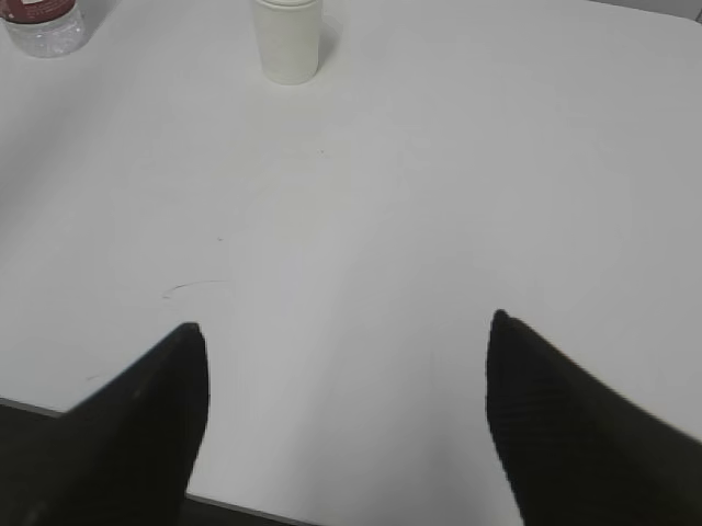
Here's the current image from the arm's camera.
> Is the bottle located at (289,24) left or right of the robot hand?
left
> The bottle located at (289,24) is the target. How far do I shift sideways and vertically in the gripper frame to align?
left by 4.1 centimeters and up by 5.3 centimeters
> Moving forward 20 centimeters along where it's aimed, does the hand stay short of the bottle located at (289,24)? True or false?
true
